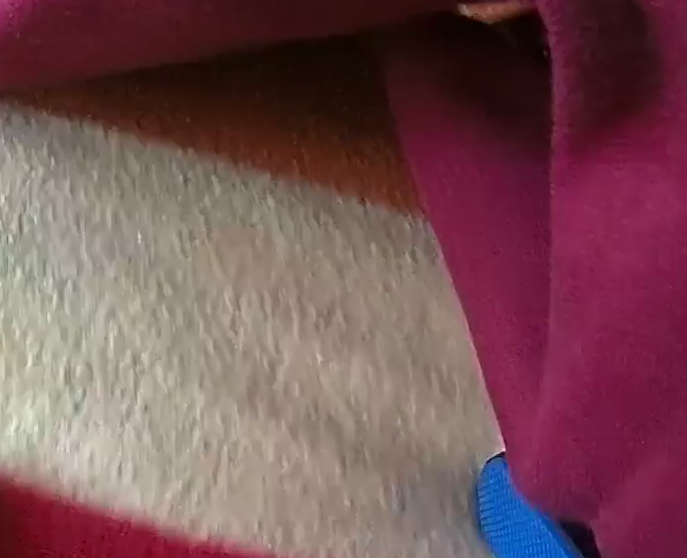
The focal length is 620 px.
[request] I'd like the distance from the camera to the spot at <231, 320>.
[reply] 0.114 m
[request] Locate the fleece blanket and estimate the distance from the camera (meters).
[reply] <131, 287>, 0.113 m
